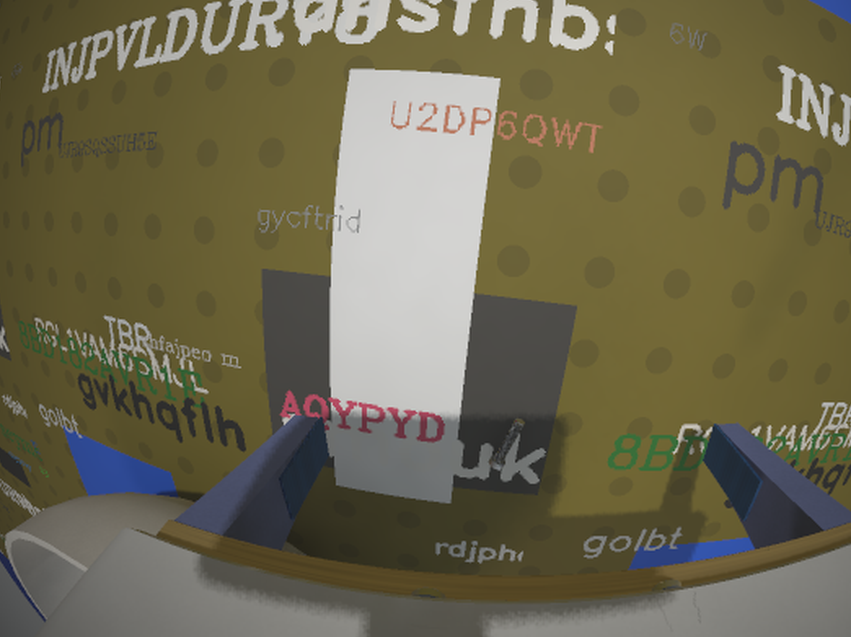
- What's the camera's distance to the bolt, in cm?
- approx. 11.8 centimeters
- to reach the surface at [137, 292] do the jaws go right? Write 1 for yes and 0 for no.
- 0
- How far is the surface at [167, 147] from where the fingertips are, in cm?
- approx. 13.4 centimeters
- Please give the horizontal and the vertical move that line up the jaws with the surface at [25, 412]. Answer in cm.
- 25.7 centimeters to the left / 2.7 centimeters down
